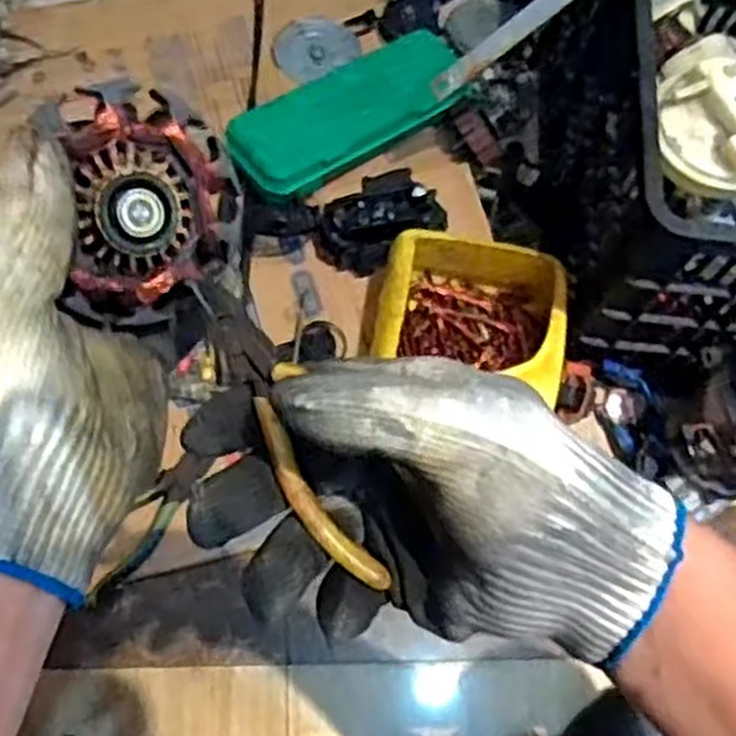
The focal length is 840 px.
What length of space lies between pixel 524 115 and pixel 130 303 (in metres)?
0.852

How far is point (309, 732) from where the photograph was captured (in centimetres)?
72.4

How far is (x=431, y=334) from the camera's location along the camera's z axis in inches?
34.27

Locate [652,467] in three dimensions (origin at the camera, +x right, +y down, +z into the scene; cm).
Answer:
(28.2, 10.1, 84.3)

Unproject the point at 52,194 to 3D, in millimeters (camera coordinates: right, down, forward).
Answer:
(-96, -52, 262)

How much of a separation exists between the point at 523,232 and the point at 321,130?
0.251m

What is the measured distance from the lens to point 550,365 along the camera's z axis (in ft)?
2.613

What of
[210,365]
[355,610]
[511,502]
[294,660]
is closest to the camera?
[511,502]

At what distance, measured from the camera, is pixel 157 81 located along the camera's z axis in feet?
3.295

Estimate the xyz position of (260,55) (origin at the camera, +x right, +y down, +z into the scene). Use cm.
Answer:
(-12.8, -36.1, 103.9)

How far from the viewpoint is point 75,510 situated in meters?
0.250

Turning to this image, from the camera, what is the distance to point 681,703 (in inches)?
10.43

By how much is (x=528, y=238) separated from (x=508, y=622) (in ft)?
2.484

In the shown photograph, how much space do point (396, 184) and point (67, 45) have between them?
0.432 metres

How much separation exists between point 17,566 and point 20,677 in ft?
0.125

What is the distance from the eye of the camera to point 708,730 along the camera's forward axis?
0.262 metres

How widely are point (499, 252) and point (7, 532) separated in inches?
26.69

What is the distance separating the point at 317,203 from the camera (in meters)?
0.937

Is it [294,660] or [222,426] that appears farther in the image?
[294,660]

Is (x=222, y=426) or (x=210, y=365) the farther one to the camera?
(x=210, y=365)

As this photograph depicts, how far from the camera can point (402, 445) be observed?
0.244 metres

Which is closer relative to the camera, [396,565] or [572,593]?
[572,593]

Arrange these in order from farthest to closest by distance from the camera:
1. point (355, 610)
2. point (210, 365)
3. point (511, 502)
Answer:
point (210, 365)
point (355, 610)
point (511, 502)
